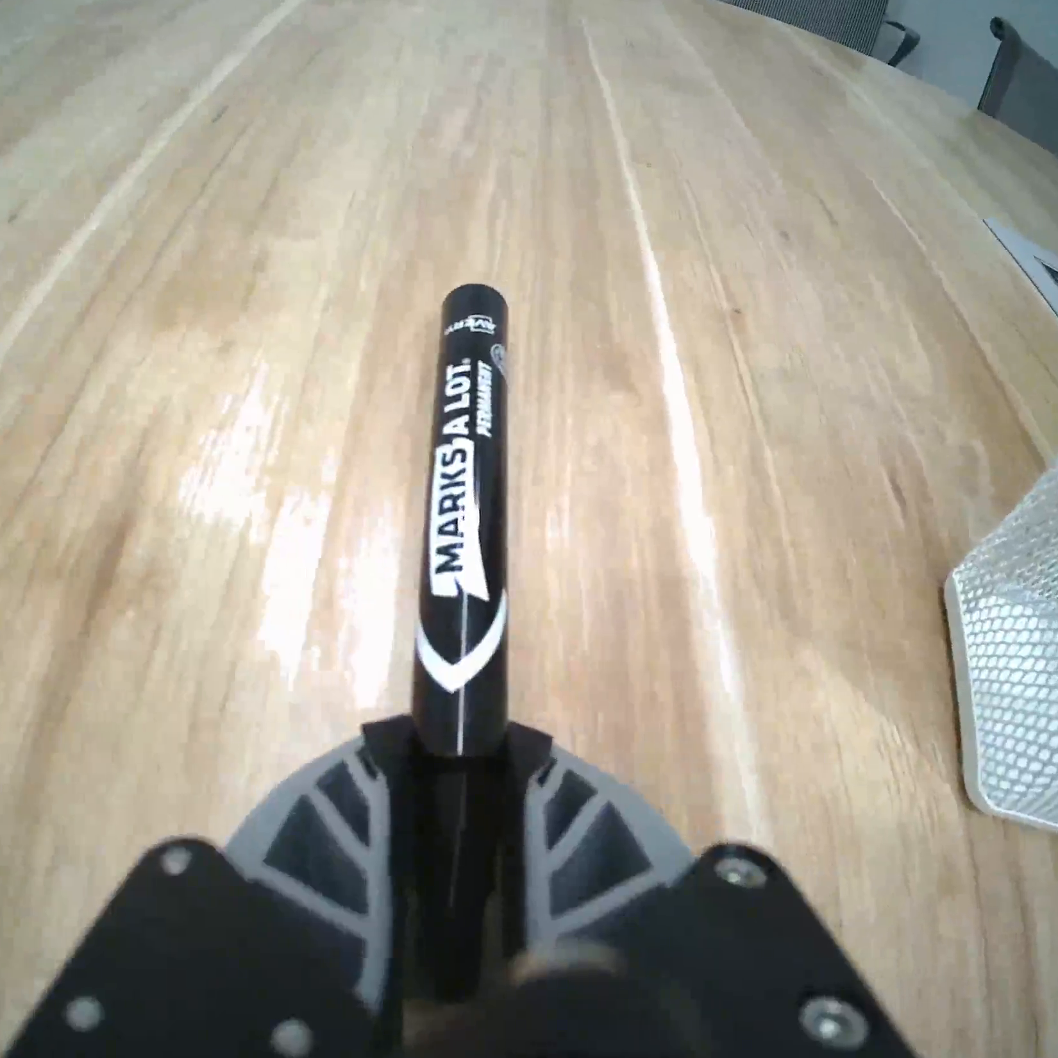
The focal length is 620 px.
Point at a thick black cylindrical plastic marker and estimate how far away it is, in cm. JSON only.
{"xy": [461, 704], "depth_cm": 11.3}
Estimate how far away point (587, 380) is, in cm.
18.1
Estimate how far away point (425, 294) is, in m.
0.192
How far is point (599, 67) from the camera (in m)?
0.341
